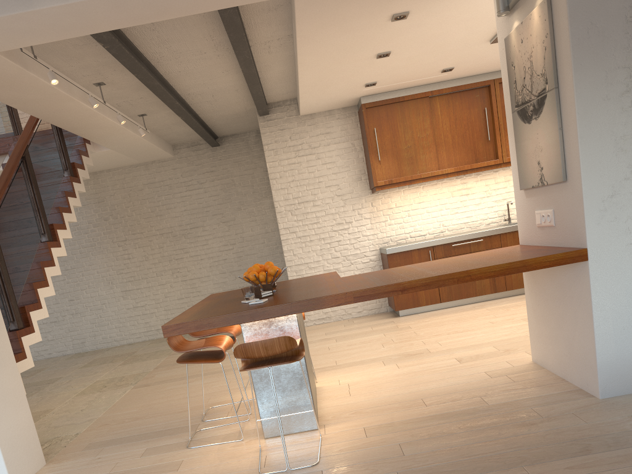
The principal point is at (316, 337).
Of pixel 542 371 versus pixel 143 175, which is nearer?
pixel 542 371

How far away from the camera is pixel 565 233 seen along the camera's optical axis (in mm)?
3311

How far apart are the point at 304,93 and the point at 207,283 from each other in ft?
12.9

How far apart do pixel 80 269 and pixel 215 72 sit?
482 cm

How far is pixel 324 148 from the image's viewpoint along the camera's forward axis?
23.7 feet

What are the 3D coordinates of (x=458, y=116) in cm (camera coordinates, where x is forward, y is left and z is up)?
(682, -180, 279)

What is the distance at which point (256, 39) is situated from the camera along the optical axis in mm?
4811

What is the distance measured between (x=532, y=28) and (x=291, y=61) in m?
3.02

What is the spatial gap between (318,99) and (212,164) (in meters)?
2.84

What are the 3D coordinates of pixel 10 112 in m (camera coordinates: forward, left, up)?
(7.10, 4.04, 2.96)

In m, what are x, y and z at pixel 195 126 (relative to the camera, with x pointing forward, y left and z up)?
(7.05, 1.58, 2.76)

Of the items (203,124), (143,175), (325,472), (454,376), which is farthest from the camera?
(143,175)

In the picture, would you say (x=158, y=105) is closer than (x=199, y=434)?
No

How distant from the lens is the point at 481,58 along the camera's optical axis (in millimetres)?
5947

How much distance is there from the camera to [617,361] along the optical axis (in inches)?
127

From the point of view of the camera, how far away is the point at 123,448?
3.96 metres

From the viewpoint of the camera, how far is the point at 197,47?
4.74m

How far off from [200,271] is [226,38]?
4770 mm

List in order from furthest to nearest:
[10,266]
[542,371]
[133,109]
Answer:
1. [133,109]
2. [10,266]
3. [542,371]

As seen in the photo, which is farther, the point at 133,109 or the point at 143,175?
the point at 143,175

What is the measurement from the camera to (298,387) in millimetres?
3555

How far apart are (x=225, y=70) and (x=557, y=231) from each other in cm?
381

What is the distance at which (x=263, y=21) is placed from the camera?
4.44 meters
